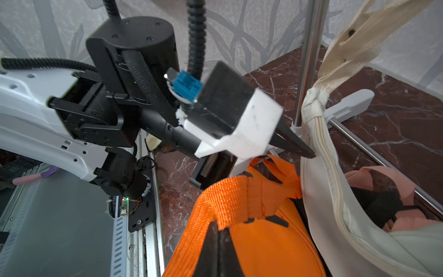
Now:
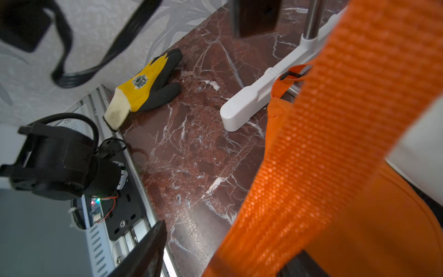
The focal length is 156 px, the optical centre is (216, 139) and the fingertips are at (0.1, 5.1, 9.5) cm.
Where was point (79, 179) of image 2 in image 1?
[126, 183]
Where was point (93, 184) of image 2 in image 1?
[129, 188]
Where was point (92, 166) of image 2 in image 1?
[133, 176]
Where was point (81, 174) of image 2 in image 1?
[128, 180]
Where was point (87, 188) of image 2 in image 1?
[126, 190]
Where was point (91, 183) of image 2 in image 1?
[129, 187]
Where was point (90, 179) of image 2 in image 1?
[129, 184]
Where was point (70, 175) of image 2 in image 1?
[124, 179]
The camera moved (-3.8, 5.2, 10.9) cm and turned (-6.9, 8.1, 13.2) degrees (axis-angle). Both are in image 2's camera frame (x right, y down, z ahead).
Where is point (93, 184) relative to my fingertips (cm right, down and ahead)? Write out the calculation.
Same point in image 1: (129, 188)
Lens distortion: small, but non-square pixels can throw off triangulation
Estimated depth ≈ 25.2 cm
Right of the camera ≈ -19.9 cm
Down from the camera ≈ 6.8 cm
Offset = (right, down, depth) - fingertips = (-19.9, 6.8, 25.2) - (0.1, 5.1, 9.5) = (-20.0, 1.7, 15.7) cm
Between the fingers? no
